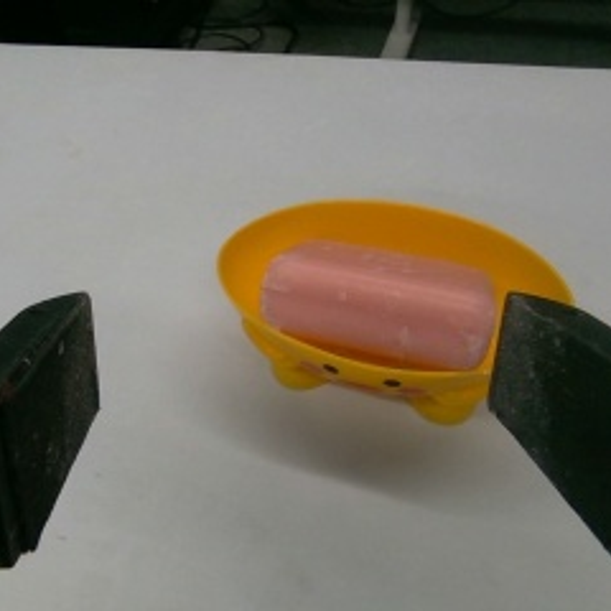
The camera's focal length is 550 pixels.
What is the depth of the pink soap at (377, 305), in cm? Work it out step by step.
True size: about 3.8 cm
Endpoints: (367, 357), (388, 250)
Size in the image = sqrt((388 - 367)^2 + (357 - 250)^2) = 109 px
Distance from the camera = focal length * true size / size in the image = 550 * 3.8 / 109 = 19.2 cm
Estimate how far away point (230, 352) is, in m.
0.258
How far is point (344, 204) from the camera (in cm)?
22.5
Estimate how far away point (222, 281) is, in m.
0.211
